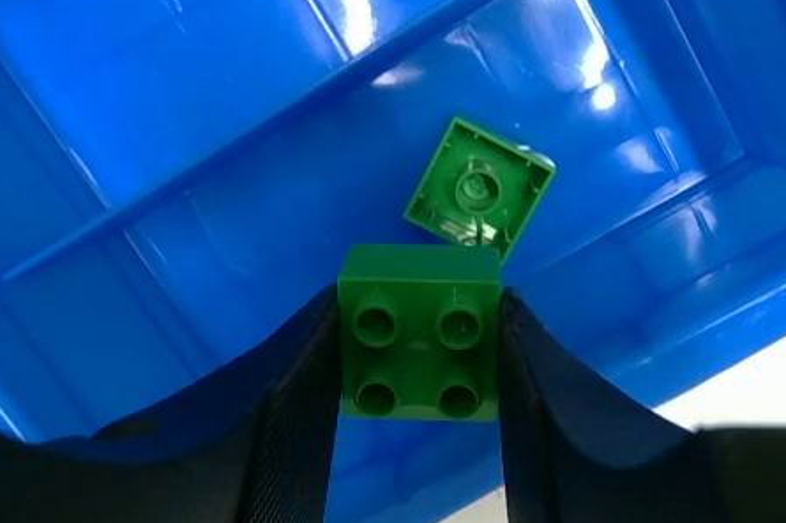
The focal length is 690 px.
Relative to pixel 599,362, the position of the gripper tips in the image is higher.
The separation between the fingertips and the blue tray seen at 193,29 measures 4.5 in.
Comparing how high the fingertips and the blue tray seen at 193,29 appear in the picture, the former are lower.
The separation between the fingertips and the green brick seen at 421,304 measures 0.8 in.
